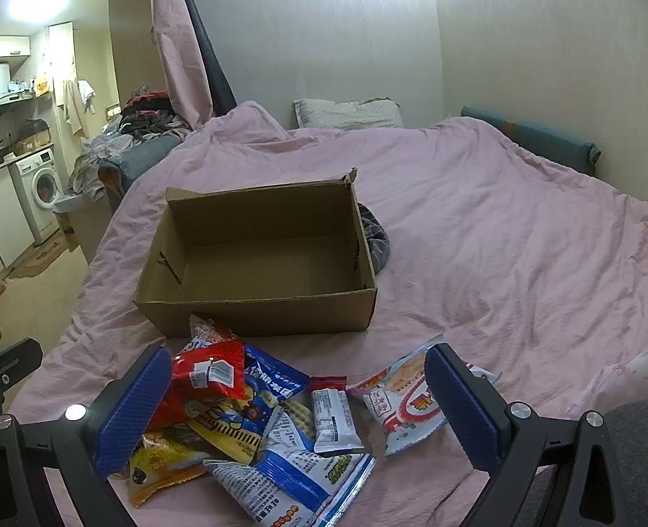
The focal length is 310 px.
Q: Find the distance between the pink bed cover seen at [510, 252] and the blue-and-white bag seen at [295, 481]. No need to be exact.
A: 0.50 m
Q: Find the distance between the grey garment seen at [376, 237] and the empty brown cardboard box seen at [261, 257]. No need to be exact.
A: 0.19 m
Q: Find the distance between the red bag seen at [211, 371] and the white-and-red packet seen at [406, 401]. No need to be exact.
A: 0.16 m
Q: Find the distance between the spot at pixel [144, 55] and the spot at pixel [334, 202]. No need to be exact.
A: 1.71 m
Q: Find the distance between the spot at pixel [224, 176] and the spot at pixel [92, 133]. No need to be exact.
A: 2.78 m
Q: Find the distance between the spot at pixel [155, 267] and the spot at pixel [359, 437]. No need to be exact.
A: 0.32 m
